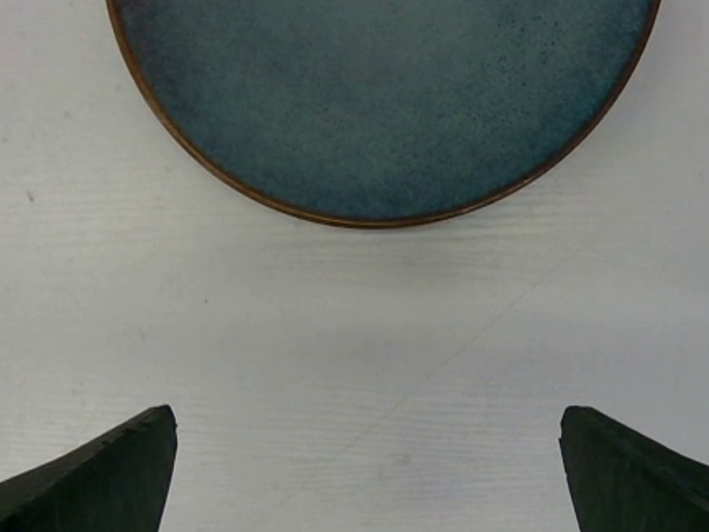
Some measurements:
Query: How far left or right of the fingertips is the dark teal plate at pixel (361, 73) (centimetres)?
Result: left: 0.1
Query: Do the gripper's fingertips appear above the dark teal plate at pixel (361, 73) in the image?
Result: nope
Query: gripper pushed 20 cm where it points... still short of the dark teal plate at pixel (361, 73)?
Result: nope
